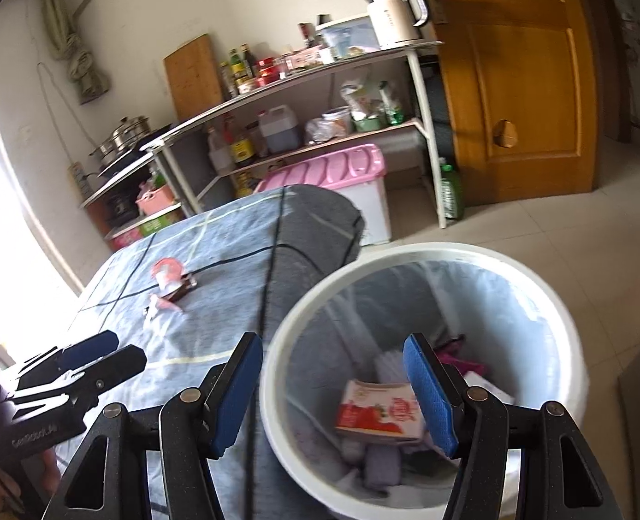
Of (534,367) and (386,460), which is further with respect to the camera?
(386,460)

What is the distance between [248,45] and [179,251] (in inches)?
47.17

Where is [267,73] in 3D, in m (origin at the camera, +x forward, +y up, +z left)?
(1.071, 0.845, 0.244)

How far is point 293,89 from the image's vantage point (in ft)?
3.900

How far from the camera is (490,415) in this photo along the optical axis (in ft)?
0.195

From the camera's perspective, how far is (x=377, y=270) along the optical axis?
0.921 ft

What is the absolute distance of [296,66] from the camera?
105.5cm

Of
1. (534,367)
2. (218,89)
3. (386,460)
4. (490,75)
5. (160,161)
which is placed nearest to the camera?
(534,367)

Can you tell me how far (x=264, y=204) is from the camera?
474 mm

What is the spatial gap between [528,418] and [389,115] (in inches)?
49.60

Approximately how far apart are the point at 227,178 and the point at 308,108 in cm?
57.8

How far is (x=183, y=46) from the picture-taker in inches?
41.12

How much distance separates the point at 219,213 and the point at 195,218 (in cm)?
7.3

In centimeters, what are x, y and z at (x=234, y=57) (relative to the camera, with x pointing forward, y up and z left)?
(107.1, 97.7, 42.4)

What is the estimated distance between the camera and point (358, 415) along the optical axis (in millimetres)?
215

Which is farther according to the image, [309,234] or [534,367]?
[309,234]

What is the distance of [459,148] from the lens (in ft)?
3.261

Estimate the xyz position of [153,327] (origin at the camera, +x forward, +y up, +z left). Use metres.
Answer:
(0.314, -0.085, 0.215)

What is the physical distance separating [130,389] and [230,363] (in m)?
0.258

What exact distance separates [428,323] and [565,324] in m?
0.176

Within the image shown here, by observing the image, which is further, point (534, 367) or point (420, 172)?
point (420, 172)

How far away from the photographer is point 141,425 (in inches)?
2.48

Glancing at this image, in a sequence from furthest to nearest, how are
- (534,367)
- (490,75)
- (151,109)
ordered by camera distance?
(151,109)
(490,75)
(534,367)
